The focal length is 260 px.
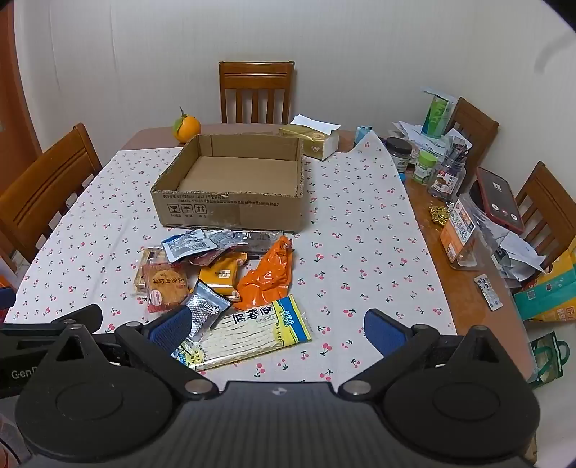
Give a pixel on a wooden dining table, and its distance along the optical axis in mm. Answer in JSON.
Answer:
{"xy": [464, 298], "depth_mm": 374}

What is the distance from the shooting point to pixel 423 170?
1.893 feet

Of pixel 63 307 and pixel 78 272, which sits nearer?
pixel 63 307

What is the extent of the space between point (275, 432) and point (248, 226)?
418 mm

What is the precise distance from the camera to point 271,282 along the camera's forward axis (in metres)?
0.365

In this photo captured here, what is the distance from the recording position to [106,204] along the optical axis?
1.641 ft

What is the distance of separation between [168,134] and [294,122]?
40.2cm

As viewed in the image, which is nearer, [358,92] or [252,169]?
[252,169]

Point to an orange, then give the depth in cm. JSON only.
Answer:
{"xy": [186, 127], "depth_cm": 65.3}

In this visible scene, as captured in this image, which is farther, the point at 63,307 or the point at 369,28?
the point at 369,28

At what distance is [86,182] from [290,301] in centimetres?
68.6

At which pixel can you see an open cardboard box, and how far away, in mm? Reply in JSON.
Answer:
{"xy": [230, 212], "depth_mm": 428}

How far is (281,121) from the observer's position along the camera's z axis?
1.309 meters

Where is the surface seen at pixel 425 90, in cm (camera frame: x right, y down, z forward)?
(73.2, -78.5, 102.7)

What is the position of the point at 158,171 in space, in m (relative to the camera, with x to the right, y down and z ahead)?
(-0.294, -0.184, 0.589)

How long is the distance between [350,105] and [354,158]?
873 mm

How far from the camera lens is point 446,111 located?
101.8 cm

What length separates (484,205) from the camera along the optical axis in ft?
1.026

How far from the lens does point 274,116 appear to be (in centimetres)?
132.4

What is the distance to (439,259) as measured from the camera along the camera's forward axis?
1.420ft
